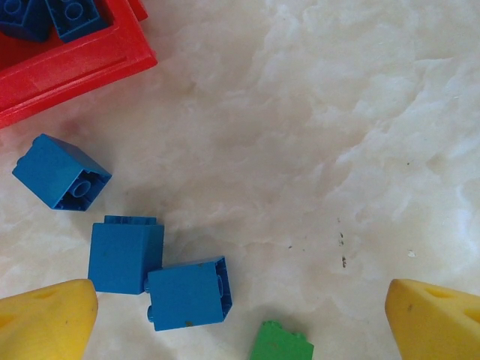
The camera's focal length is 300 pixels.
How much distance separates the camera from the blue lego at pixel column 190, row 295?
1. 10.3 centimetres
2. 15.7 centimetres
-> 2
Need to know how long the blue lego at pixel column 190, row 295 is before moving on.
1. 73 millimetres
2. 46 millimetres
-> 2
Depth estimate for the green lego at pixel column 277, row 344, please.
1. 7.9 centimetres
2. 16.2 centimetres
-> 2
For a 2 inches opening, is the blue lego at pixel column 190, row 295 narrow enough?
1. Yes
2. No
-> 1
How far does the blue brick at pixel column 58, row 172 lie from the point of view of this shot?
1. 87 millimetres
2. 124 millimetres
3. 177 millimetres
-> 3
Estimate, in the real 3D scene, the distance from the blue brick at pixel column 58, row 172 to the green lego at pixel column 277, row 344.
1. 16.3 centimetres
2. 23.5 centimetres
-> 1
